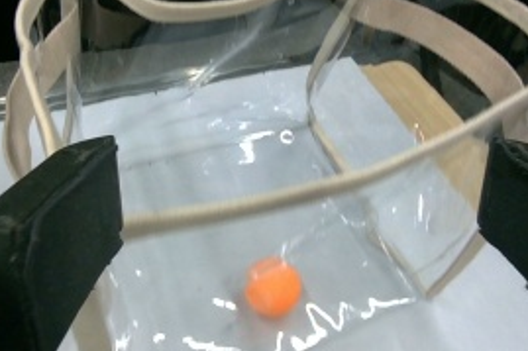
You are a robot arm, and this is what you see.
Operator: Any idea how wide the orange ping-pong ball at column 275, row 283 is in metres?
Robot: 0.041 metres
